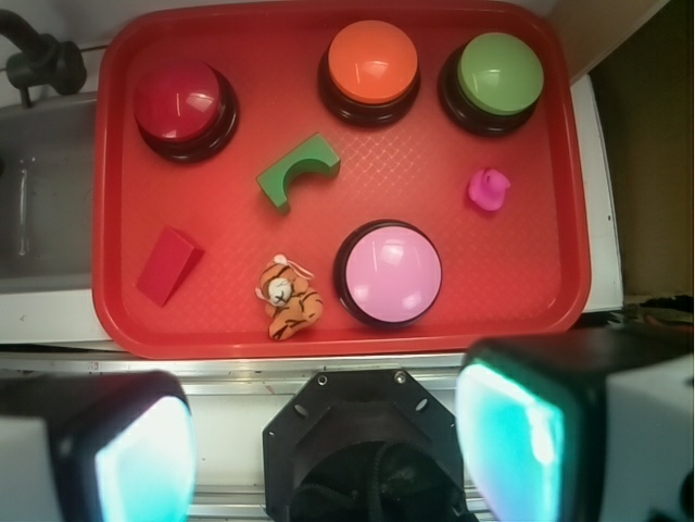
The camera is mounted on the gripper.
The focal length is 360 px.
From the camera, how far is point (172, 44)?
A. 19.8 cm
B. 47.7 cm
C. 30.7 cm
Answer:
C. 30.7 cm
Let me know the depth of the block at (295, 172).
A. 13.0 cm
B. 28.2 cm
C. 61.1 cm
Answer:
B. 28.2 cm
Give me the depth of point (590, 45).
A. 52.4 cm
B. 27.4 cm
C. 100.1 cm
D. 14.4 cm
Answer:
B. 27.4 cm
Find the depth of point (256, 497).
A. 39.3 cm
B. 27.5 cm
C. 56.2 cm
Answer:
B. 27.5 cm
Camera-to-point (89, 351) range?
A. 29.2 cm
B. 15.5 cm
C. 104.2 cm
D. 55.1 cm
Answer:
A. 29.2 cm
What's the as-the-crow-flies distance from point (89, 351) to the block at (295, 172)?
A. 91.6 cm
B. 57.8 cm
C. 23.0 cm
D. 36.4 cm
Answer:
C. 23.0 cm
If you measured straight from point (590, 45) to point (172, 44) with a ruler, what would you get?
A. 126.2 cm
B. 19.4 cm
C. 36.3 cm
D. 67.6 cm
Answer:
C. 36.3 cm
